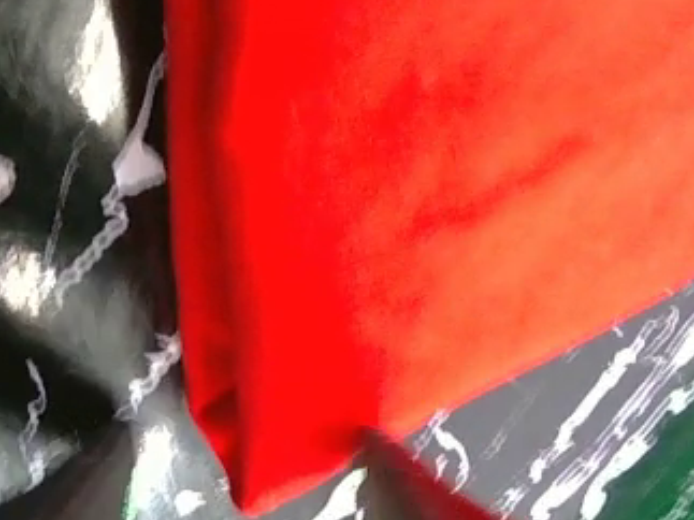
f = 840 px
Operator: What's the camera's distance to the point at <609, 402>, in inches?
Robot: approximately 11.5 inches
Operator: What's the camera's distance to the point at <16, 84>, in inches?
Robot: approximately 3.9 inches
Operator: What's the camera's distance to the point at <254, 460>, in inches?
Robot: approximately 5.4 inches
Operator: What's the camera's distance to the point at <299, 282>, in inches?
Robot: approximately 5.0 inches
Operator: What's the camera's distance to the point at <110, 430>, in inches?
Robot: approximately 5.2 inches
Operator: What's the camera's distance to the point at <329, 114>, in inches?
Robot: approximately 4.6 inches
